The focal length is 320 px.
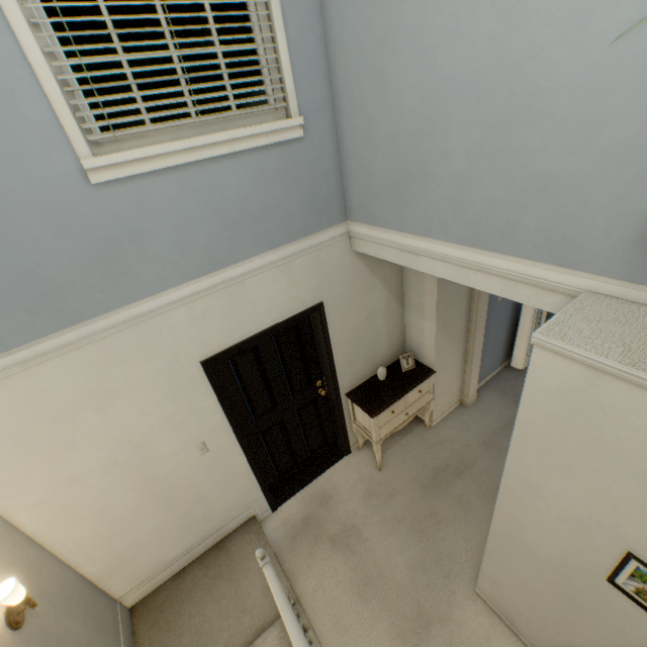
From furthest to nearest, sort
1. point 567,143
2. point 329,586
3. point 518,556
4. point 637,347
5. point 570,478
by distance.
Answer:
point 329,586 > point 518,556 > point 570,478 > point 567,143 > point 637,347

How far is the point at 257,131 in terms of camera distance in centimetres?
199

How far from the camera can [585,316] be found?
132 centimetres

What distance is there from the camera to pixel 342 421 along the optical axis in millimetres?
3646

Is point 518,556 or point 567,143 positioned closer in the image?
point 567,143

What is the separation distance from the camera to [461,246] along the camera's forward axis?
191 cm

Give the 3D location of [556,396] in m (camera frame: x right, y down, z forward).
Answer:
(0.96, 0.30, 1.34)

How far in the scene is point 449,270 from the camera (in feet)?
6.76

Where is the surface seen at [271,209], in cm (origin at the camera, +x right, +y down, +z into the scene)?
(-37, -80, 228)

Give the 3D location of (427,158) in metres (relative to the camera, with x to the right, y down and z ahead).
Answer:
(0.59, -0.94, 1.85)

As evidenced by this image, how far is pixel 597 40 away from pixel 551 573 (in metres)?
2.53

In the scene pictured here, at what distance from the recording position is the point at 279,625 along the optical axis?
247 cm

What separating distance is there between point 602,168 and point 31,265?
262 cm

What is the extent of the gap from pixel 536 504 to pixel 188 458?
2.43m

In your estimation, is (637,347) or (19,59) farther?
(19,59)

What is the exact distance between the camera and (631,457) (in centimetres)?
120

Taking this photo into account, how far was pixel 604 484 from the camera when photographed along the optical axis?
4.38ft

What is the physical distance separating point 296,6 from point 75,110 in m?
1.38

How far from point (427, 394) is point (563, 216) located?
2.59 m

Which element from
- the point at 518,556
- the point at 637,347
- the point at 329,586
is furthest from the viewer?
the point at 329,586

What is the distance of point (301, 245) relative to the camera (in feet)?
8.29

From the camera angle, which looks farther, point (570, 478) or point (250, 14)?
point (250, 14)

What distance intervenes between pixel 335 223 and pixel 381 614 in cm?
326
